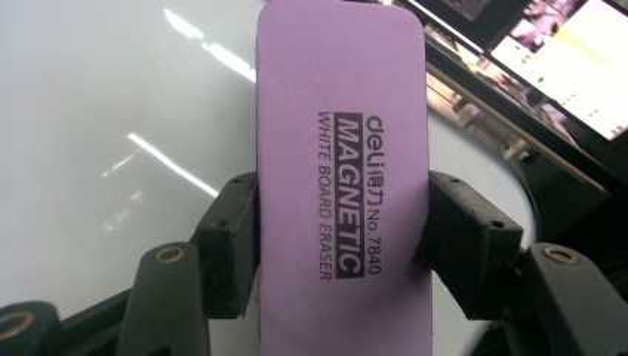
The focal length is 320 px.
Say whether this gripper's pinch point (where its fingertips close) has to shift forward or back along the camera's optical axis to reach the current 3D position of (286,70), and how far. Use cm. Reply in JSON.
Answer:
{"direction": "back", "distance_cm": 3.2}

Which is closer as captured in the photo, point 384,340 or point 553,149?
point 384,340

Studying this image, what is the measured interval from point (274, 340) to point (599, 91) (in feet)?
5.697

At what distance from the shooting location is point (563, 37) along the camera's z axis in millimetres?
1271

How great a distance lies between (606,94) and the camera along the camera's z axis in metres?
1.298

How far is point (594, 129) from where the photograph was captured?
1.366m

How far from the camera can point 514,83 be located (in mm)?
1406

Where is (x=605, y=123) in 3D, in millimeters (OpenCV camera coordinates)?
(1225, -225, 1343)

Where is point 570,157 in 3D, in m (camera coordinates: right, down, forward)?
(0.744, -0.057, 0.923)

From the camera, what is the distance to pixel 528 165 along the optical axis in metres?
1.662

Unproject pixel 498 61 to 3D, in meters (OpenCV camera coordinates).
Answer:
(0.803, -0.504, 1.389)

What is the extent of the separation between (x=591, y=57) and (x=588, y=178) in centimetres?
65.3

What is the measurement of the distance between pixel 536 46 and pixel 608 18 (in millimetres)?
219

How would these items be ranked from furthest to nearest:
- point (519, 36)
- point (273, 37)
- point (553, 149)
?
point (519, 36) > point (553, 149) > point (273, 37)

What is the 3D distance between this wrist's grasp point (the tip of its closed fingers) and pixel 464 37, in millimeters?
1560

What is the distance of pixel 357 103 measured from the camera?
83 millimetres

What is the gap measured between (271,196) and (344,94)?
0.105 feet

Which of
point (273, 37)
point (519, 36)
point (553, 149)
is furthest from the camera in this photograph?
point (519, 36)

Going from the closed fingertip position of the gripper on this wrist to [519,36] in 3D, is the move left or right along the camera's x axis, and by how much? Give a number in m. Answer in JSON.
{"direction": "right", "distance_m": 0.841}

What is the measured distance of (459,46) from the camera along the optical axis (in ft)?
4.627

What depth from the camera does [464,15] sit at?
1.364 m

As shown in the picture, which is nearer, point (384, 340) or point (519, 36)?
point (384, 340)

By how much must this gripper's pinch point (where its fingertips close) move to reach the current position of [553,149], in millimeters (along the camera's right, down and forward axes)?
(683, -89, 809)

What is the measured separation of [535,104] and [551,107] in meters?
0.065

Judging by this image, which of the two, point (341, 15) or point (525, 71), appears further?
point (525, 71)

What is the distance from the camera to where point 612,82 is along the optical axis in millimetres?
1275

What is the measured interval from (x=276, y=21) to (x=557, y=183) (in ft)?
5.733
